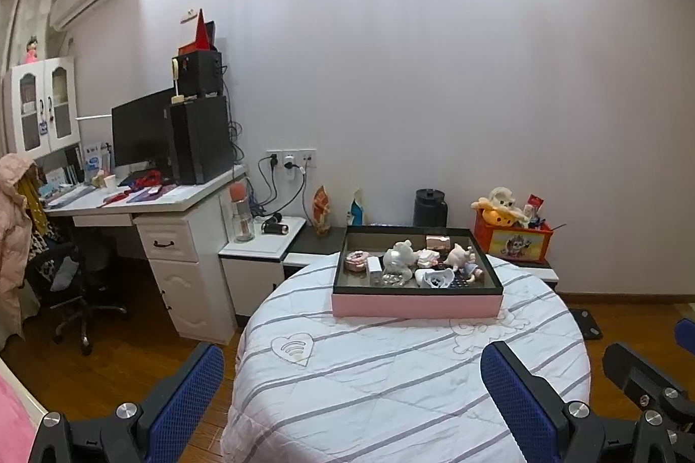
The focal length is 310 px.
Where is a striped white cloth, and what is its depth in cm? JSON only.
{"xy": [369, 419], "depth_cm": 33.2}
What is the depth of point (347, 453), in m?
0.294
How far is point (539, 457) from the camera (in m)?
0.062
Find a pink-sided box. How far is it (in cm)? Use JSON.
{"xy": [355, 296], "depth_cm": 48.6}
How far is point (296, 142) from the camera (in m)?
1.397
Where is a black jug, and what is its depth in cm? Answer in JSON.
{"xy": [431, 207], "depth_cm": 128.2}
